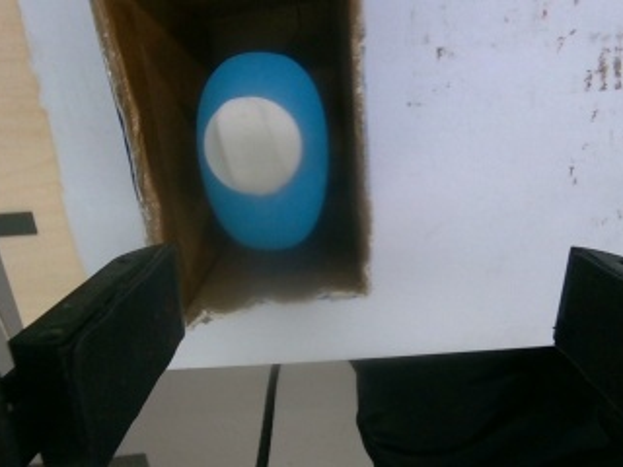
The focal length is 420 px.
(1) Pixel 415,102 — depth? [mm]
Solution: 322 mm
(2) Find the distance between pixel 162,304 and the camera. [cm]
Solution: 9.0 cm
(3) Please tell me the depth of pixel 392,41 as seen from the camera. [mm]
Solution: 310 mm
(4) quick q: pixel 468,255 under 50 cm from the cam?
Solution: yes
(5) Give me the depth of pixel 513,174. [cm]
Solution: 33.7 cm
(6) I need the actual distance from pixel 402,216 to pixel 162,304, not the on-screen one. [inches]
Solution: 11.1 in
